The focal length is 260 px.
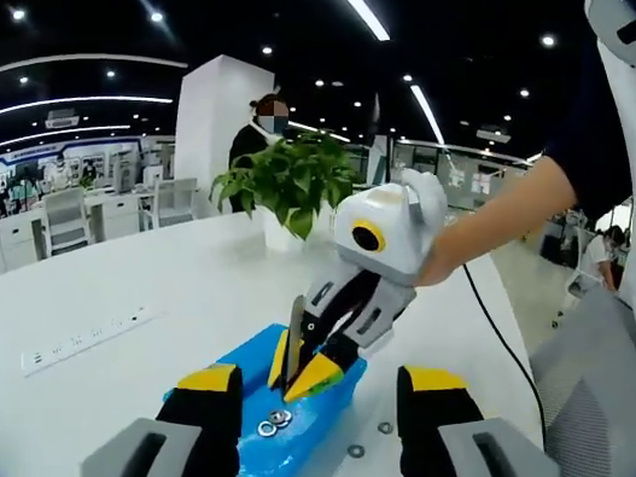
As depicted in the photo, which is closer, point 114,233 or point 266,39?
point 114,233

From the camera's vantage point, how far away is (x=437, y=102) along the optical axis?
3880mm

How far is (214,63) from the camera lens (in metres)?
2.625

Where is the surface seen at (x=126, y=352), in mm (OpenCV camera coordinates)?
(-261, 149, 247)

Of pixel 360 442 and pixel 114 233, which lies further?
pixel 114 233

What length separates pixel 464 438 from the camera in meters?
0.044

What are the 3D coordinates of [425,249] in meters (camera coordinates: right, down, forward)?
(0.081, 0.007, 0.181)

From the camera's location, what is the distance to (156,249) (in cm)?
65.1

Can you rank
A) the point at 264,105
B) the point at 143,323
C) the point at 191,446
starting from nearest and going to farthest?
1. the point at 191,446
2. the point at 143,323
3. the point at 264,105

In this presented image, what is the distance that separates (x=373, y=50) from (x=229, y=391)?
3.803m

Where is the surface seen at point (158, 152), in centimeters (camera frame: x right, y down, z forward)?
(-358.2, -199.2, 472.7)

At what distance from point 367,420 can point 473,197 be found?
577.0 centimetres

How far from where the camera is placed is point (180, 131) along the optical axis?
315.1 centimetres

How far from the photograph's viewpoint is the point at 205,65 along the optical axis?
2.704m

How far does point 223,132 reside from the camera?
2.963 m

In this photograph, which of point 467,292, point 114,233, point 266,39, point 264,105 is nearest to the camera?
point 467,292

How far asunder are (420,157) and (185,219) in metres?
4.901

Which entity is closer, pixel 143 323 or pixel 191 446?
pixel 191 446

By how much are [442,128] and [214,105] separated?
4.595 meters

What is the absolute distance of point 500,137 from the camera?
4220 mm

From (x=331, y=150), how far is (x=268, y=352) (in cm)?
52.7

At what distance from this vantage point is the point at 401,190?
18.3cm

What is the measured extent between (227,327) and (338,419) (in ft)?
0.706
